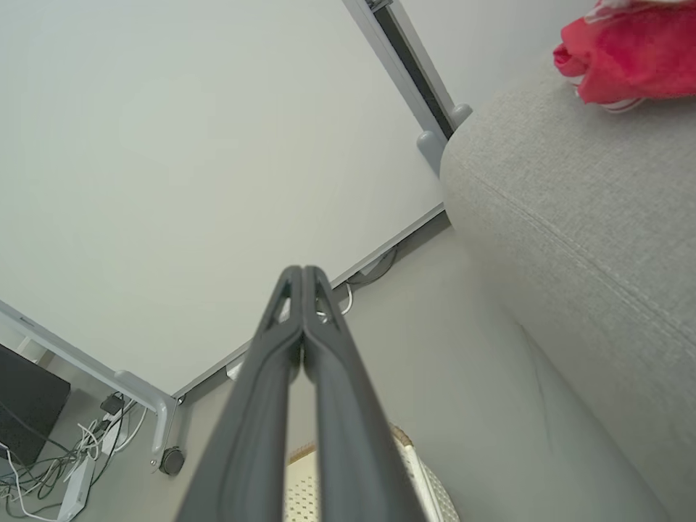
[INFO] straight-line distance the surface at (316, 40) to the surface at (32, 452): 83 in.
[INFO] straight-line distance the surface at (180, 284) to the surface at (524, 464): 29 in.
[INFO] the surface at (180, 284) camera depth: 32 in.
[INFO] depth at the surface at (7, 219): 25 in.
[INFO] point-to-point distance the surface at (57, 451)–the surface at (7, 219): 53 in.
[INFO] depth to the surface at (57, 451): 56 in.
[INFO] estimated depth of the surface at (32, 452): 58 in.
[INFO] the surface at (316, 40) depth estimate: 24 in.
